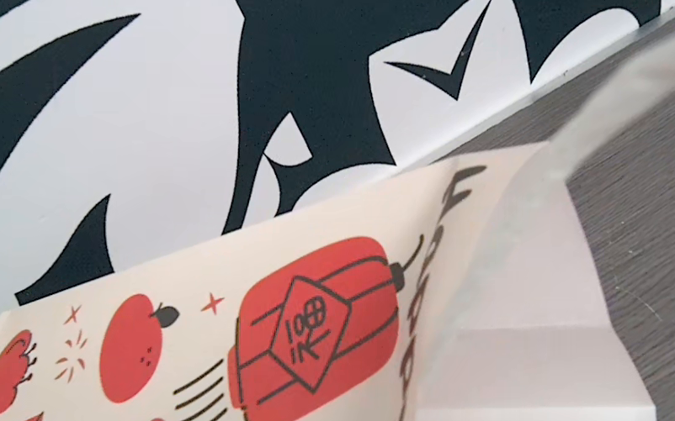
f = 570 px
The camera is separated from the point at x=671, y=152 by 337 mm.
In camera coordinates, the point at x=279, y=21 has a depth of 376 mm.
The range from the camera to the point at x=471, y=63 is 429 mm.
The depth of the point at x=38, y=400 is 212 mm.
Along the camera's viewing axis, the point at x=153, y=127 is 381 mm out.
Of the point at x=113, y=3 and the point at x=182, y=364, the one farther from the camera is the point at x=113, y=3.
